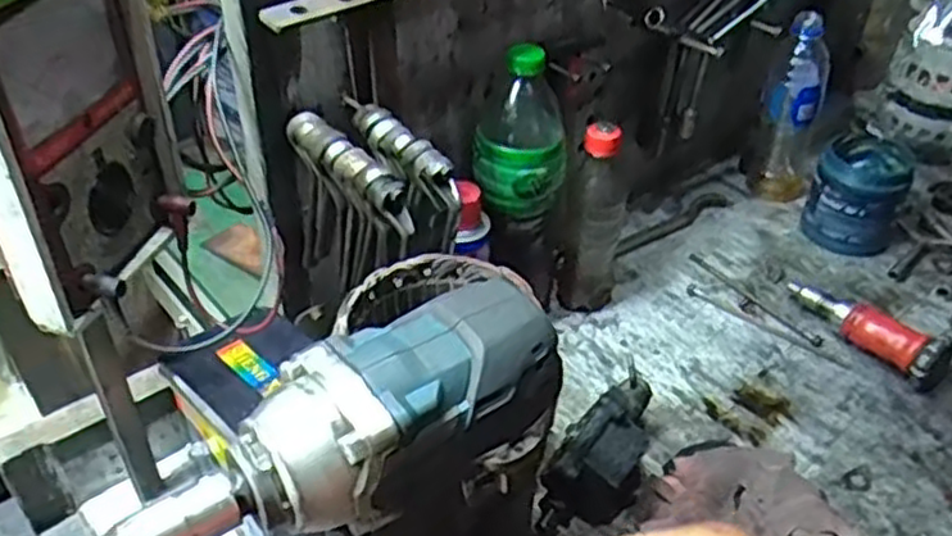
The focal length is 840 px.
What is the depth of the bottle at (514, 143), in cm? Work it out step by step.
Opposite edges: (522, 42), (522, 222)
True size ≈ 14.7 cm
Size in pixels = 222 − 42 = 180 px
Distance from the camera = focal length × true size ÷ size in pixels = 840 × 14.7 ÷ 180 = 68.6 cm
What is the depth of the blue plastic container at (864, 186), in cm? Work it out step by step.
Opposite edges: (877, 136), (834, 253)
True size ≈ 13.4 cm
Size in pixels = √((877 − 834)² + (253 − 136)²) = 125 px
Distance from the camera = focal length × true size ÷ size in pixels = 840 × 13.4 ÷ 125 = 90.0 cm
